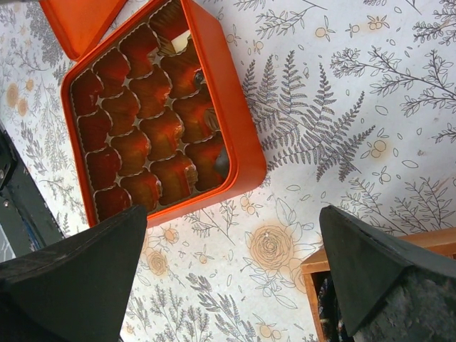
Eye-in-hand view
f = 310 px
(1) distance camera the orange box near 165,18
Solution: 28.4 centimeters.
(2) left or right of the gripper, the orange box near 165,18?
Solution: Left.
